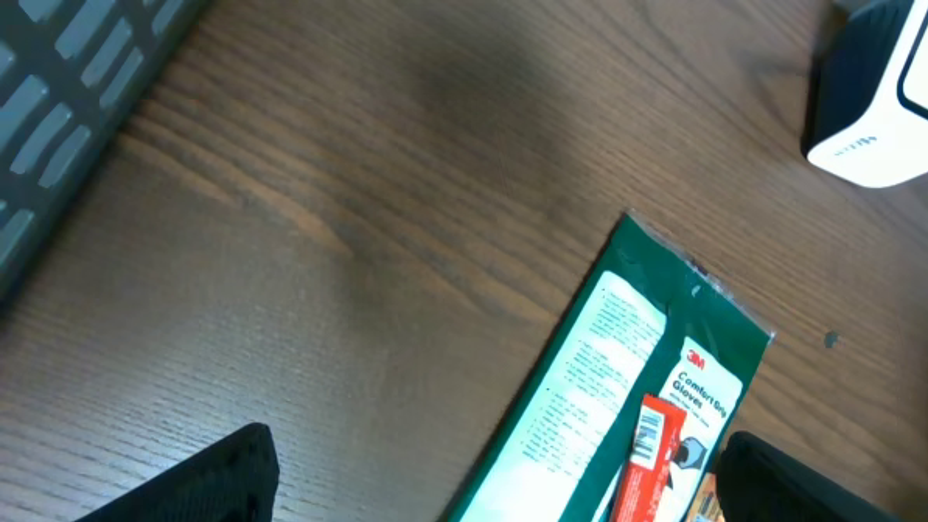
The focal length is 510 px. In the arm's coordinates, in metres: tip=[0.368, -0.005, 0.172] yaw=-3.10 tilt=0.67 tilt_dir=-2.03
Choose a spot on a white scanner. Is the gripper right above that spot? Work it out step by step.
White scanner: pixel (899, 78)
Where the gripper would land: (373, 384)
Gap right in the picture ≈ 0.324 m
Gap up in the picture ≈ 0.199 m
Picture right, in the arm's axes = (cos(yaw), sin(yaw)) = (cos(-3.10), sin(-3.10)) = (-0.999, -0.042)
Picture up, in the arm's axes = (-sin(yaw), cos(yaw)) = (0.042, -0.999)
Move = gap right × picture right + gap up × picture up = 0.324 × (-0.999, -0.042) + 0.199 × (0.042, -0.999) = (-0.315, -0.212) m
Goal = tip + move = (0.368, -0.005) + (-0.315, -0.212) = (0.053, -0.217) m
Distance to move = √((-0.315)² + (-0.212)²) = 0.380 m
Lined up (within 0.02 m)? 0.380 ≥ 0.02, so no
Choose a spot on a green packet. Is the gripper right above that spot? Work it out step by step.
Green packet: pixel (655, 336)
Where the gripper would land: (373, 384)
Gap right in the picture ≈ 0.166 m
Gap up in the picture ≈ 0.027 m
Picture right, in the arm's axes = (cos(yaw), sin(yaw)) = (cos(-3.10), sin(-3.10)) = (-0.999, -0.042)
Picture up, in the arm's axes = (-sin(yaw), cos(yaw)) = (0.042, -0.999)
Move = gap right × picture right + gap up × picture up = 0.166 × (-0.999, -0.042) + 0.027 × (0.042, -0.999) = (-0.165, -0.034) m
Goal = tip + move = (0.368, -0.005) + (-0.165, -0.034) = (0.203, -0.039) m
Distance to move = √((-0.165)² + (-0.034)²) = 0.168 m
Lined up (within 0.02 m)? 0.168 ≥ 0.02, so no
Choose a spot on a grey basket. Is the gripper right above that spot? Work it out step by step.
Grey basket: pixel (84, 47)
Where the gripper would land: (373, 384)
Gap right in the picture ≈ -0.105 m
Gap up in the picture ≈ 0.113 m
Picture right, in the arm's axes = (cos(yaw), sin(yaw)) = (cos(-3.10), sin(-3.10)) = (-0.999, -0.042)
Picture up, in the arm's axes = (-sin(yaw), cos(yaw)) = (0.042, -0.999)
Move = gap right × picture right + gap up × picture up = -0.105 × (-0.999, -0.042) + 0.113 × (0.042, -0.999) = (0.110, -0.108) m
Goal = tip + move = (0.368, -0.005) + (0.110, -0.108) = (0.478, -0.113) m
Distance to move = √(0.110² + (-0.108)²) = 0.154 m
Lined up (within 0.02 m)? 0.154 ≥ 0.02, so no
